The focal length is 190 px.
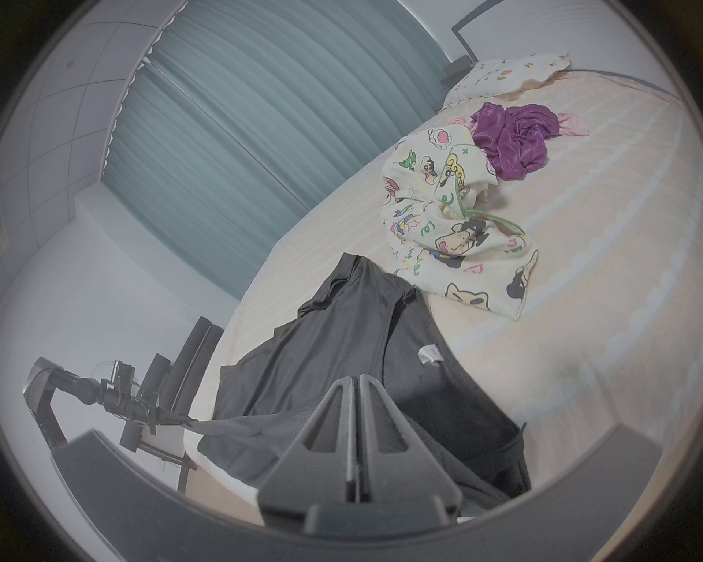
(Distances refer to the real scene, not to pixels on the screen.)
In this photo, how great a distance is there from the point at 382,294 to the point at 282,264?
0.676 meters

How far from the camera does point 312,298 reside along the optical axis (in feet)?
1.208

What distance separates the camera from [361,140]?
4.149ft

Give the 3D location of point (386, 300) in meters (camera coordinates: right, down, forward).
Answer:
(0.041, 0.023, 0.220)

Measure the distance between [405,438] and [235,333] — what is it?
0.786m

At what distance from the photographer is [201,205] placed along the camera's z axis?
1523 mm

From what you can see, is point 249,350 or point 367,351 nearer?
point 367,351

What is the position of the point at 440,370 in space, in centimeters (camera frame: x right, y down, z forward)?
(7.7, 7.7, 14.6)

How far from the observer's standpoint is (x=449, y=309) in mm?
180

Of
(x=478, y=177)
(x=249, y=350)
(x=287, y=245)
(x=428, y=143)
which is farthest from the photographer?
(x=287, y=245)

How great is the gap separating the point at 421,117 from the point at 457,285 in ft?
5.479

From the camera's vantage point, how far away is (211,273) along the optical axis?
2056 mm

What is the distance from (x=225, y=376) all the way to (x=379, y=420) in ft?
1.901

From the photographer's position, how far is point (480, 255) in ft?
0.563

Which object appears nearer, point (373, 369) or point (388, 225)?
point (373, 369)

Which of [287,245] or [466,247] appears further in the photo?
[287,245]

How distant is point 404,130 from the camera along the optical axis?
47.56 inches

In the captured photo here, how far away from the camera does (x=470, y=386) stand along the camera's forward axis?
0.121 meters

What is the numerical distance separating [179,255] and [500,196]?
2.801 m

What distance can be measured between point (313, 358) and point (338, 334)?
0.051 m

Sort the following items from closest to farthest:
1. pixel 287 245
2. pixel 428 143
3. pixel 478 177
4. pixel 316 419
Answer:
pixel 316 419
pixel 478 177
pixel 428 143
pixel 287 245

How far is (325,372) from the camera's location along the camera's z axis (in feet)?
0.750

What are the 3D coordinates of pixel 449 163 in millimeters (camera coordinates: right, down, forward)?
(119, -143, 191)
